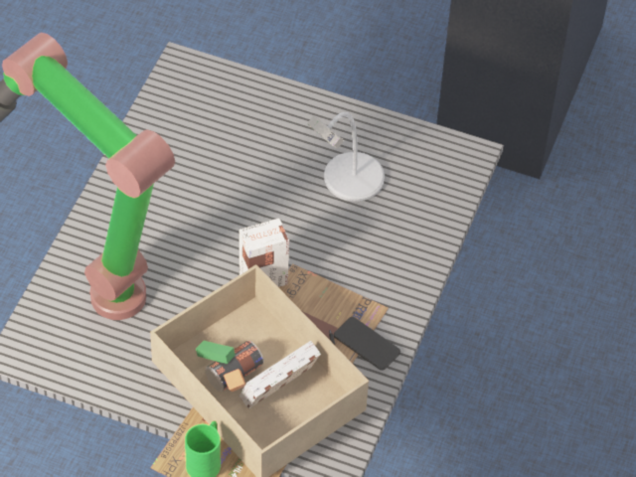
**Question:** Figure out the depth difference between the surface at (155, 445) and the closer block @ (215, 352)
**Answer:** Around 3.0 ft

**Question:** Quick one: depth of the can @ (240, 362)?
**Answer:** Around 15.3 ft

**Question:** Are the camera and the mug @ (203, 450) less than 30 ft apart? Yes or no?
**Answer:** Yes

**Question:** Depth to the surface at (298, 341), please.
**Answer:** Around 15.7 ft

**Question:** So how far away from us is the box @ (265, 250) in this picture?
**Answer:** Around 15.6 ft

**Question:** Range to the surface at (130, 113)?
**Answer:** Around 17.0 ft

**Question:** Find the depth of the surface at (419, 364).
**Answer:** Around 18.9 ft

